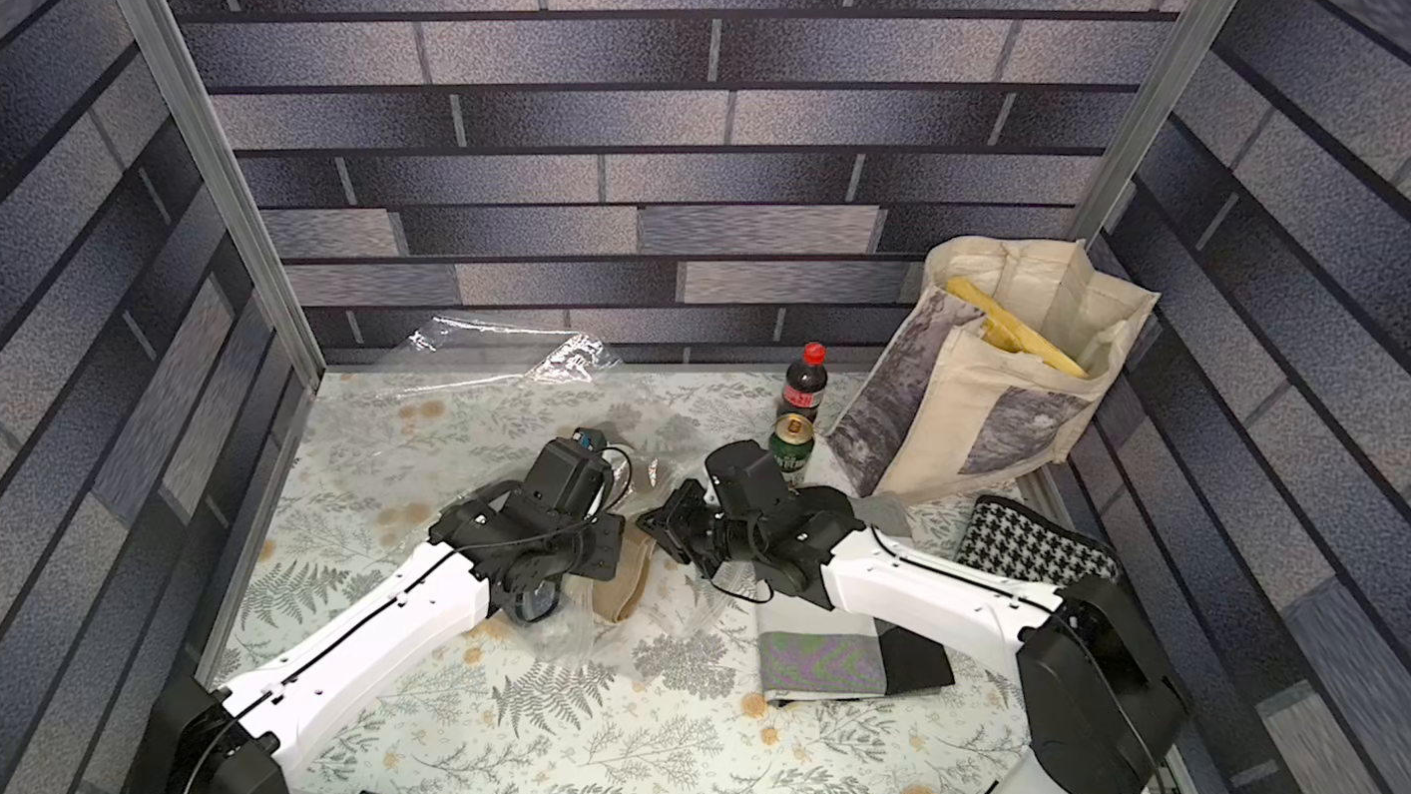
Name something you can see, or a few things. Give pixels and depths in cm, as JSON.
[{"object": "beige canvas tote bag", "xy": [1013, 343], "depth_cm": 92.0}, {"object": "dark soy sauce bottle", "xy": [804, 389], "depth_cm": 107.7}, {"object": "yellow object in tote", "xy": [996, 326], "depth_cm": 93.3}]
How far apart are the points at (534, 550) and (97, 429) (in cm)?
52.5
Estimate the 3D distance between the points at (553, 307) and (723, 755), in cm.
71.1
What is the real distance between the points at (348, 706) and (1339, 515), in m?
0.89
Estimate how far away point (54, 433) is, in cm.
70.3
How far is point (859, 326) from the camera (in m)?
1.22
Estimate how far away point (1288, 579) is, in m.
0.73
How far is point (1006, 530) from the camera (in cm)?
97.5
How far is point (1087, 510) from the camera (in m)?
1.06
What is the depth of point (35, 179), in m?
0.68
